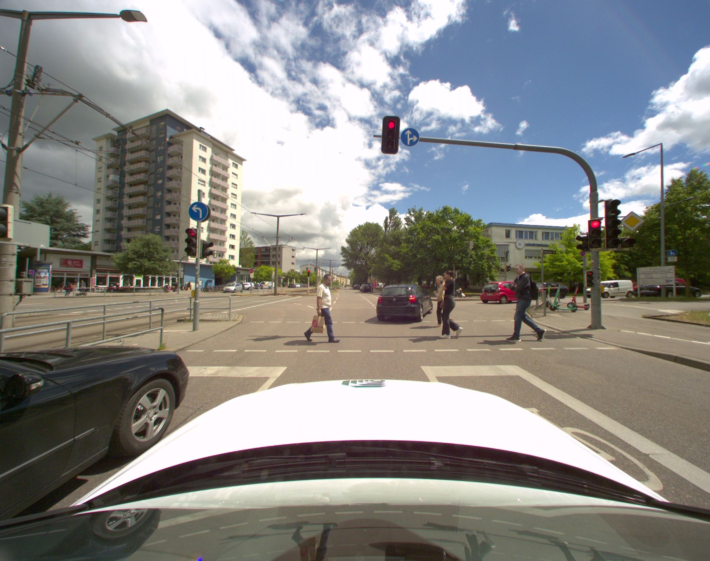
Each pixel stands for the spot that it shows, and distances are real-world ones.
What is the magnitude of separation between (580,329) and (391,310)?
5.54 meters

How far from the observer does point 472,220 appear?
33.5m

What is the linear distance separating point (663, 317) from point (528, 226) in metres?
34.2

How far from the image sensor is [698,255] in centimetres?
1709

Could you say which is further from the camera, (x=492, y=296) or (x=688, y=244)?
(x=688, y=244)

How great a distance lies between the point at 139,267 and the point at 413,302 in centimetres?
4801

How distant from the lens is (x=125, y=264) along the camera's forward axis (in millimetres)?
39531

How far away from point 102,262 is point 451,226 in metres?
55.2

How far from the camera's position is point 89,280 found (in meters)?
47.0

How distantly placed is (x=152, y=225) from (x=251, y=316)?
2707 inches

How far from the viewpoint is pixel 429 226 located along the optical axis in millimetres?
35940

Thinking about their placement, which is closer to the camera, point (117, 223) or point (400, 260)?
point (400, 260)

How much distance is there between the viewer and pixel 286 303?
66.5ft

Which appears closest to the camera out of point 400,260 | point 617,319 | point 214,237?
point 617,319

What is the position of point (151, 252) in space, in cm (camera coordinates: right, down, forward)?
(-3243, -400, 4121)

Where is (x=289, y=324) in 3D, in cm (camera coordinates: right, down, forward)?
(-252, 158, 944)

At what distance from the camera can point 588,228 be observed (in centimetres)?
756

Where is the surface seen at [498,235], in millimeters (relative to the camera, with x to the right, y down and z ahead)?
(21023, -6462, 40430)

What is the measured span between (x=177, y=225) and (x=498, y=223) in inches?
2620

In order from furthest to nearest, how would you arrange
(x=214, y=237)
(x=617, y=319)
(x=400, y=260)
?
1. (x=214, y=237)
2. (x=400, y=260)
3. (x=617, y=319)

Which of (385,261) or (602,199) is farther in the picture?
(385,261)

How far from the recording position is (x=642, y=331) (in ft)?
23.5

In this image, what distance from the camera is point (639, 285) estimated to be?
1765cm
